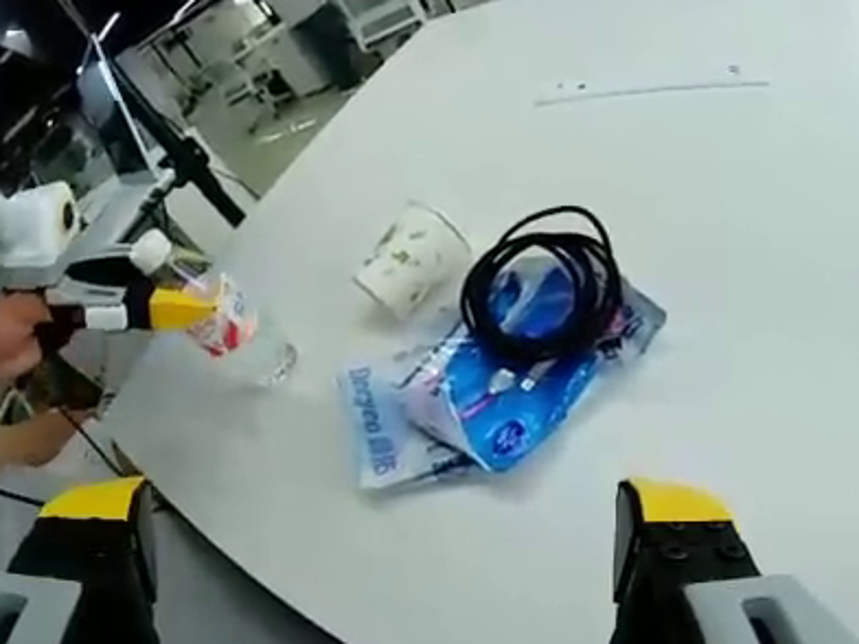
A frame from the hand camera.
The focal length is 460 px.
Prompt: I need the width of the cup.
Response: 57 mm

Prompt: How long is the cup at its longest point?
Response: 83 mm

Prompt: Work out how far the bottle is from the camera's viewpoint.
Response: 354 mm

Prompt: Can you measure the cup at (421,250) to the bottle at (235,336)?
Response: 160 mm

